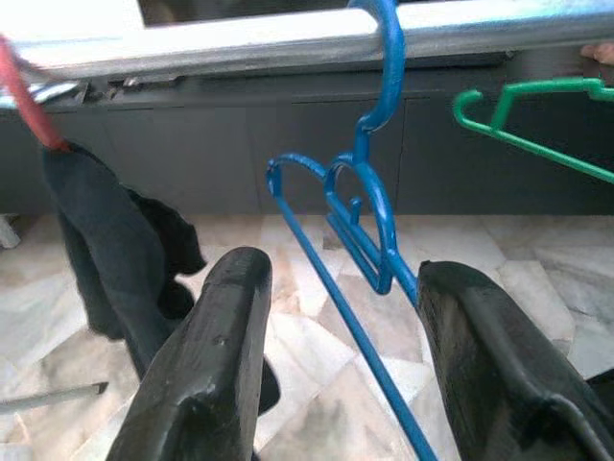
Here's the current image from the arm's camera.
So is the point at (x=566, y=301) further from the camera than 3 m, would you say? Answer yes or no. no
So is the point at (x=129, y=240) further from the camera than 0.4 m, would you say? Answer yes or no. no
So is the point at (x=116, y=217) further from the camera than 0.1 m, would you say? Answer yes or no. yes
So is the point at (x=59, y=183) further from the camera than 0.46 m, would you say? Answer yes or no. no
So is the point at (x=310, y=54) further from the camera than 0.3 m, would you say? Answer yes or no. no
